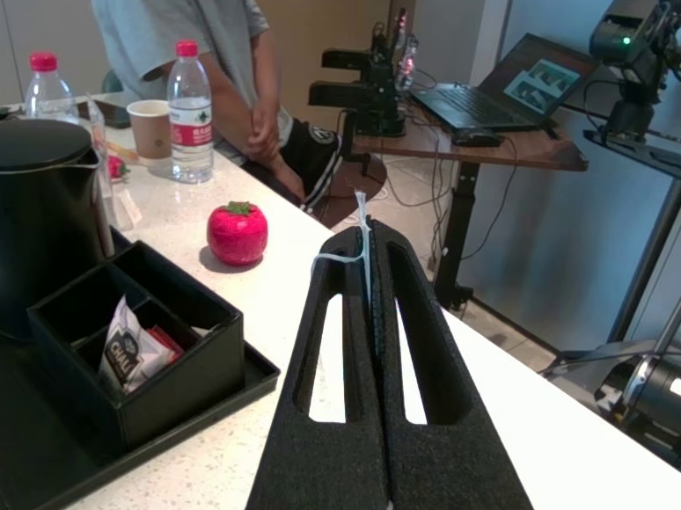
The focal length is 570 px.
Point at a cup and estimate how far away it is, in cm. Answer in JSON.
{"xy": [150, 112], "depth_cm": 90.1}
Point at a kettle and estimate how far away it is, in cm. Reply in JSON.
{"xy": [24, 163], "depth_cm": 47.1}
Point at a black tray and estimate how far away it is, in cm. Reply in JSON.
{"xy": [47, 459], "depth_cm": 44.1}
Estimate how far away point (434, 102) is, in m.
1.459
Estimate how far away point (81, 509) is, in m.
0.414
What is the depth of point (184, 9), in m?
1.067
